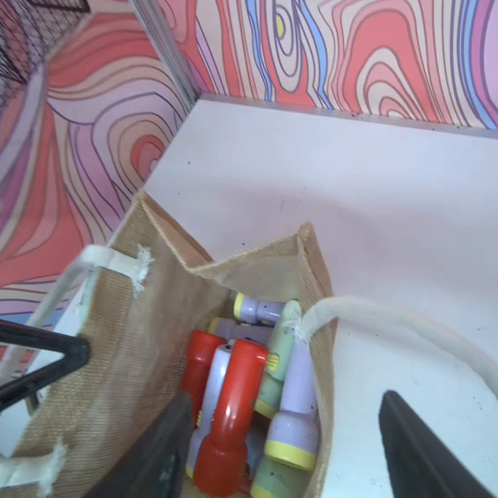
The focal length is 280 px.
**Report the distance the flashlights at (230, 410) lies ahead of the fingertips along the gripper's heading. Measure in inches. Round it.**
The flashlights at (230, 410) lies ahead of the gripper tips, along the gripper axis, by 4 inches.

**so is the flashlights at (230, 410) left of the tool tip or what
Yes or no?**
Yes.

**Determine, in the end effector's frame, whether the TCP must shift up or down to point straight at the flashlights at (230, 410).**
In the gripper frame, pointing straight at the flashlights at (230, 410) requires the gripper to move down.

